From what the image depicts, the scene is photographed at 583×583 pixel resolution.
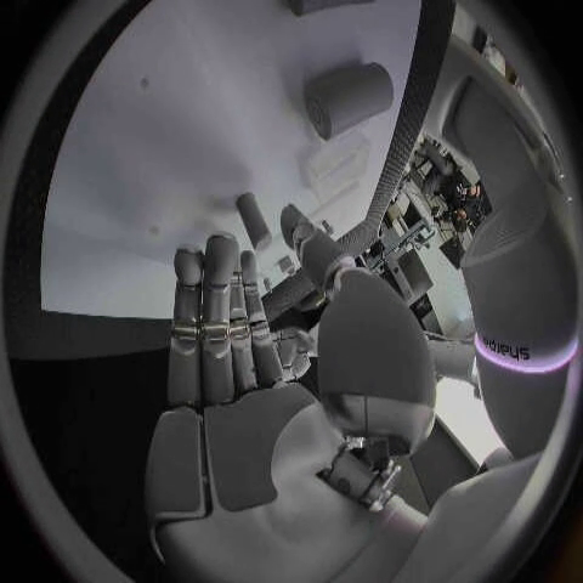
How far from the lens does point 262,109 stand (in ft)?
0.268

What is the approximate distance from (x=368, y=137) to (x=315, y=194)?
0.086 m

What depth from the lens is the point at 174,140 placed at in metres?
0.065

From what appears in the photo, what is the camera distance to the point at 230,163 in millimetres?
101

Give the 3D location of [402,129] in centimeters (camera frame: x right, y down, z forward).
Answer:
(15.8, -17.8, 15.1)

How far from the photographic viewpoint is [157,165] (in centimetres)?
6.8

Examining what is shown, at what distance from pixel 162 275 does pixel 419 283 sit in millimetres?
1522

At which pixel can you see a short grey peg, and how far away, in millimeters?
[253, 219], 118 millimeters

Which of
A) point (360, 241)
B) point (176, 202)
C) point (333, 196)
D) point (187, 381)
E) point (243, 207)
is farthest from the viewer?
point (360, 241)

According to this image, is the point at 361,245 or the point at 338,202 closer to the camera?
the point at 338,202

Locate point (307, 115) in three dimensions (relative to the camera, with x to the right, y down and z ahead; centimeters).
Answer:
(1.5, -10.6, 9.8)

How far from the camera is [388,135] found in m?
0.149

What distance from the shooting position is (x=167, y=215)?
98 mm

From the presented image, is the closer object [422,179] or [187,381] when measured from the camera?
[187,381]

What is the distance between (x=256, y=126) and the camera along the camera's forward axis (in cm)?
9.0

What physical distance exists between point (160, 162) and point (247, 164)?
0.208ft

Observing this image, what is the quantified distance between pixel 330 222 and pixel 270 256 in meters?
0.115

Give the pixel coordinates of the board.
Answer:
[158,135]

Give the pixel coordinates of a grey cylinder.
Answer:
(349, 98)

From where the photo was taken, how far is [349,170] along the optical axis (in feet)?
0.580
